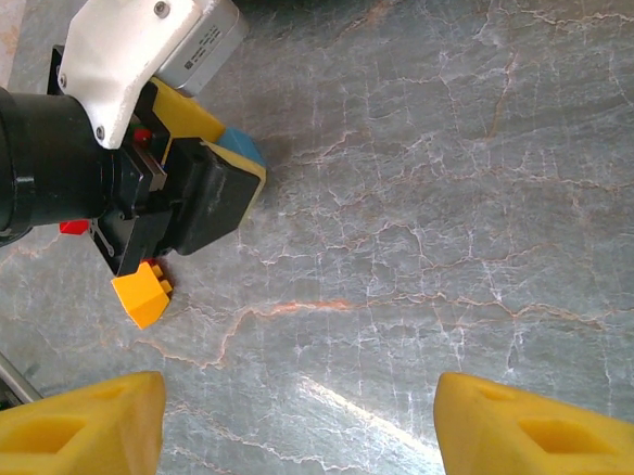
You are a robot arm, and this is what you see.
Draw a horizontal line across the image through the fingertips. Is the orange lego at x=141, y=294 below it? no
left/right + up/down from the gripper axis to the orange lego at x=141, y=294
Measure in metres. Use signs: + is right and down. -0.113, 0.098
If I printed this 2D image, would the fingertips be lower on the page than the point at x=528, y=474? no
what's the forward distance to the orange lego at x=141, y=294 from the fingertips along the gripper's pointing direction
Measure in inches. 7.2
